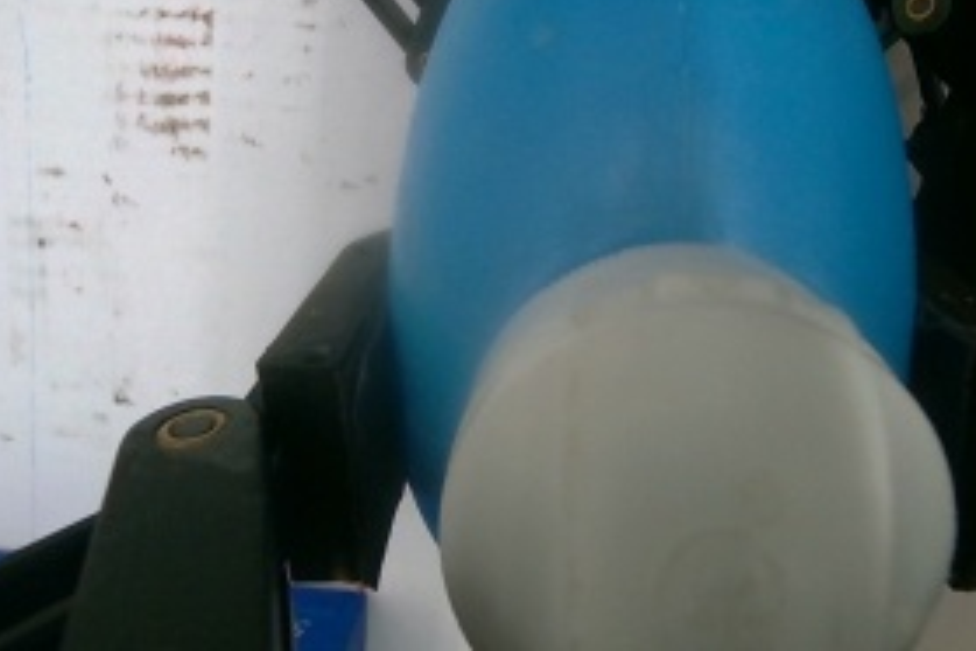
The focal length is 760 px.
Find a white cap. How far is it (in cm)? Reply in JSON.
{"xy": [697, 502], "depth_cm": 5.0}
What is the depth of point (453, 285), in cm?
6.8
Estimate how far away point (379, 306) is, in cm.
8.1
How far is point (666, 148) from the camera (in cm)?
6.2
